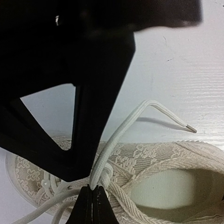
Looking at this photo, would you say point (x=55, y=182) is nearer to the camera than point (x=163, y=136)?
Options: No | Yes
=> Yes
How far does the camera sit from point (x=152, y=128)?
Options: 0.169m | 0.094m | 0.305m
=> 0.169m
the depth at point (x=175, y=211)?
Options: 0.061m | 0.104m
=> 0.104m
